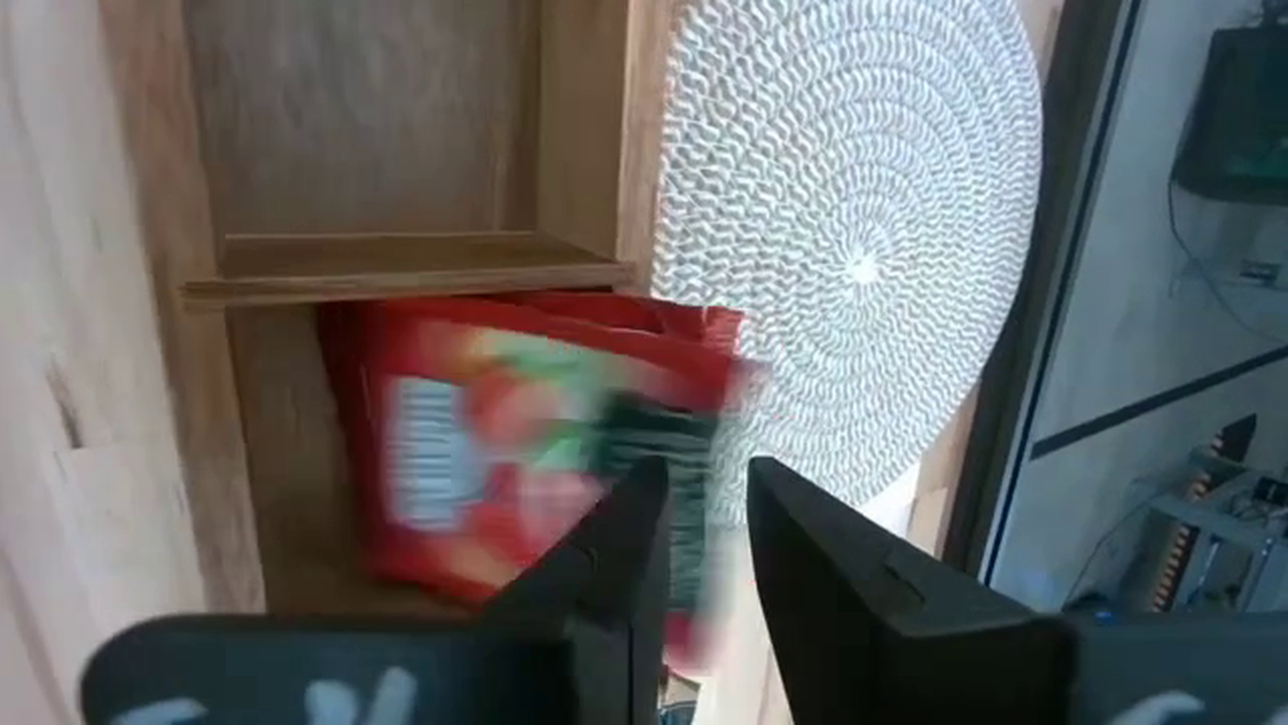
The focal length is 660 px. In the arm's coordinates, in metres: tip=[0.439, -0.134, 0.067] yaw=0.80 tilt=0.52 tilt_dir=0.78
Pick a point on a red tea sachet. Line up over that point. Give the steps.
Red tea sachet: at (514, 454)
Spot straight below the gripper: (709, 477)
Gap right in the picture ~ -0.025 m
Gap up in the picture ~ 0.000 m
Picture right, in the arm's axes = (cos(yaw), sin(yaw)) = (cos(0.80), sin(0.80)) = (0.697, 0.717)
Picture up, in the arm's axes = (-sin(yaw), cos(yaw)) = (-0.717, 0.697)
Move = gap right * picture right + gap up * picture up = -0.025 * (0.697, 0.717) + 0.000 * (-0.717, 0.697) = (-0.017, -0.018) m
Target = tip + move = (0.439, -0.134) + (-0.017, -0.018) = (0.422, -0.152) m
Length of the move = sqrt((-0.017)**2 + (-0.018)**2) = 0.025 m
Already lined up (within 0.02 m)? 0.025 >= 0.02, so no
